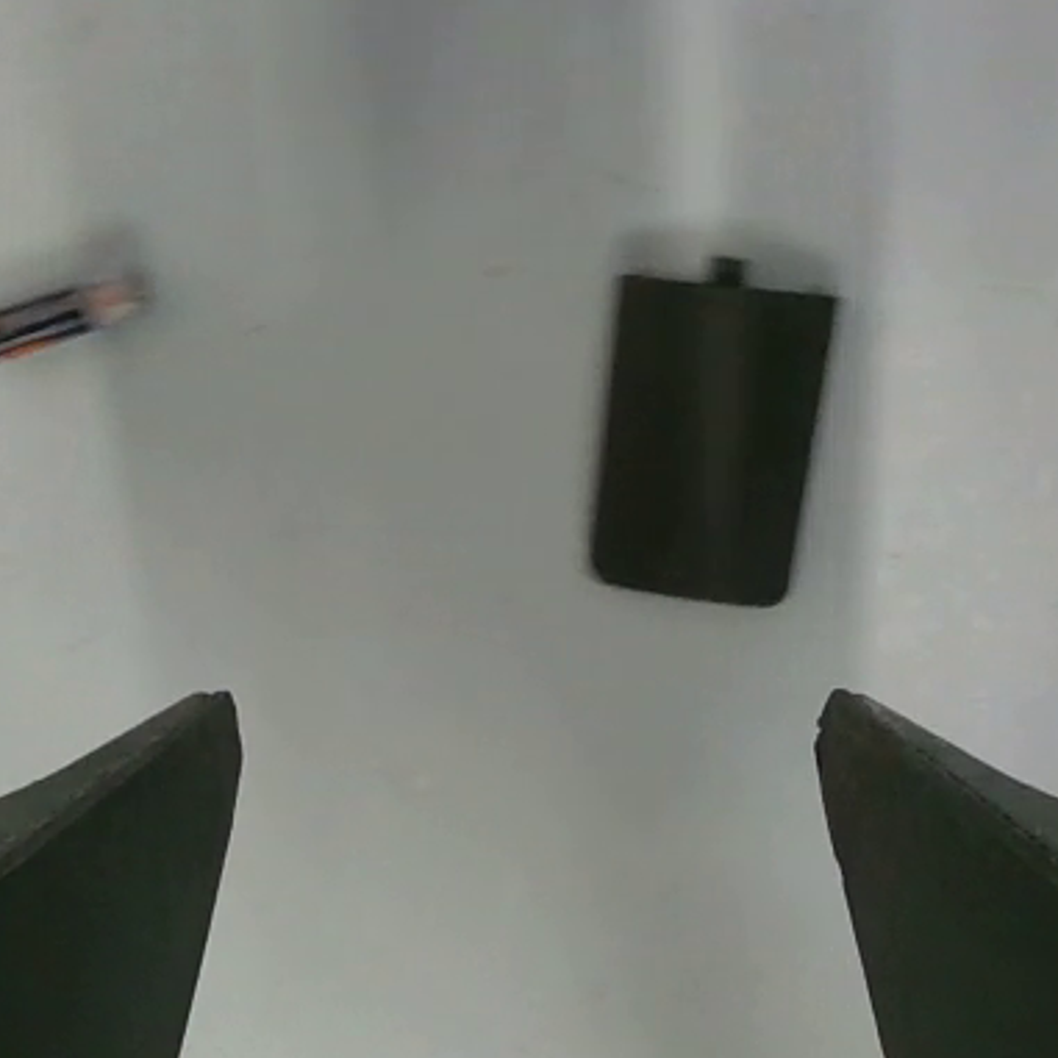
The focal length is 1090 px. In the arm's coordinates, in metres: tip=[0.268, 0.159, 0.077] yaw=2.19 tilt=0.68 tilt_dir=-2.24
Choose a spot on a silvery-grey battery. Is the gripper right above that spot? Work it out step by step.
Silvery-grey battery: pixel (6, 334)
Going straight down, the gripper lands at: (600, 610)
Gap right in the picture: about -0.114 m
Gap up in the picture: about 0.052 m
Picture right, in the arm's axes = (cos(yaw), sin(yaw)) = (cos(2.19), sin(2.19)) = (-0.580, 0.814)
Picture up, in the arm's axes = (-sin(yaw), cos(yaw)) = (-0.814, -0.580)
Move = gap right * picture right + gap up * picture up = -0.114 * (-0.580, 0.814) + 0.052 * (-0.814, -0.580) = (0.024, -0.123) m
New position = tip + move = (0.268, 0.159) + (0.024, -0.123) = (0.292, 0.036) m
Length of the move = sqrt(0.024^2 + (-0.123)^2) = 0.125 m
Lined up (within 0.02 m)? 0.125 >= 0.02, so no
